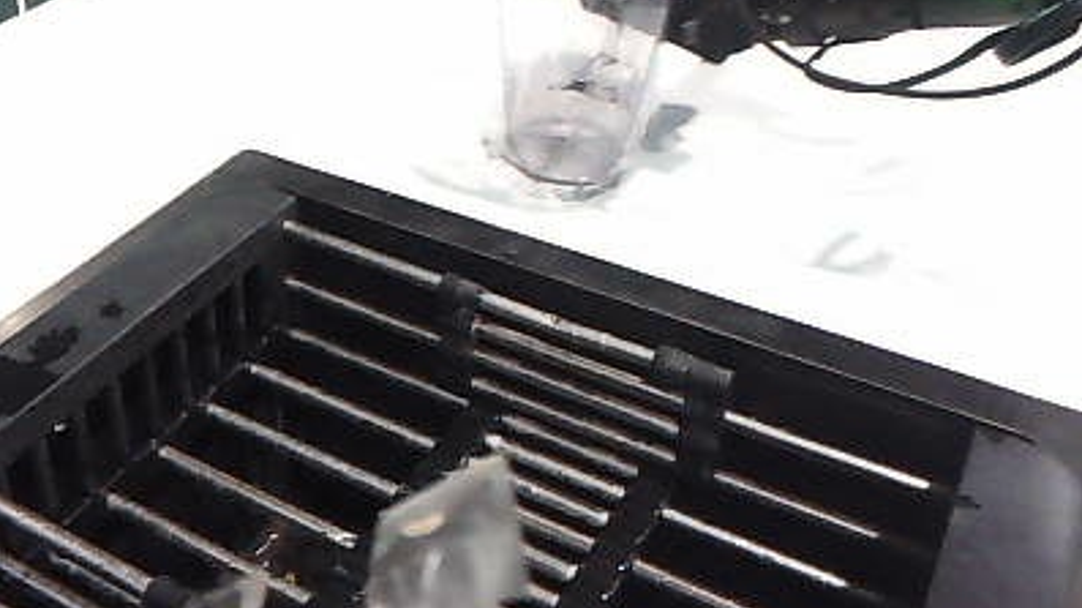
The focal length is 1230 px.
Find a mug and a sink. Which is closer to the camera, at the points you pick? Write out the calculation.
Mug: at (573, 58), depth ~ 54.2 cm
Sink: at (1042, 459), depth ~ 43.0 cm
Depths: 43.0 < 54.2
Closer: sink
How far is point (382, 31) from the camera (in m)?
0.752
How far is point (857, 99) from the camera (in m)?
0.671
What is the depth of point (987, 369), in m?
0.488
